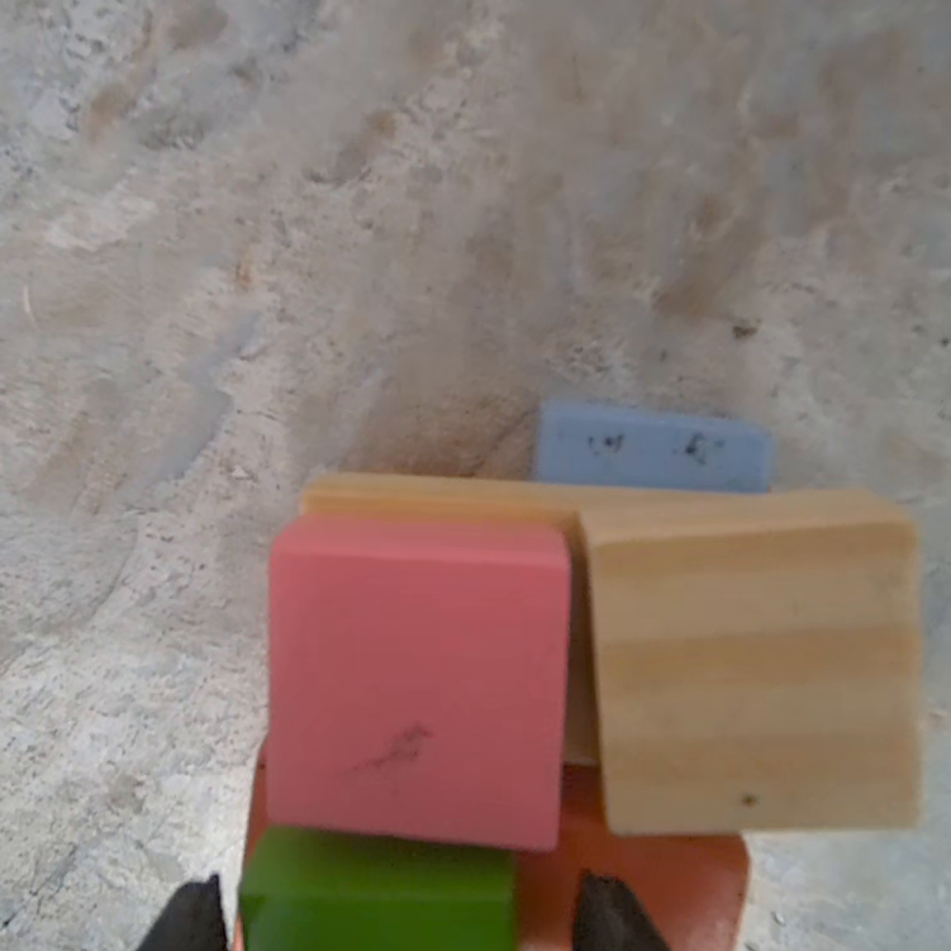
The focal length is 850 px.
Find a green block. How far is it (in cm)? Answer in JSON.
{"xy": [377, 926], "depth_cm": 8.6}
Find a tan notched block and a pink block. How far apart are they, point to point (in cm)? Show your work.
Tan notched block: pixel (757, 598), depth ~ 8.1 cm
Pink block: pixel (419, 614), depth ~ 8.5 cm
Offset in the image plane ~ 3.2 cm
Depth offset = 8.5 - 8.1 = 0.4 cm
Distance = sqrt(offset in the image plane**2 + depth offset**2) = sqrt(3.2**2 + 0.4**2) = 3.2 cm
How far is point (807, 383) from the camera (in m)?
0.120
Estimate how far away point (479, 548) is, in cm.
8.5
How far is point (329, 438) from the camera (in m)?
0.129
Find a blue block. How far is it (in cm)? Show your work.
Position in the image: (597, 445)
Edges: (537, 440), (771, 458)
Size in pixels = sqrt((771 - 537)**2 + (458 - 440)**2) = 235 px
Actual size ~ 2.9 cm
Distance = focal length * actual size / size in pixels = 850 * 2.9 / 235 = 10.5 cm
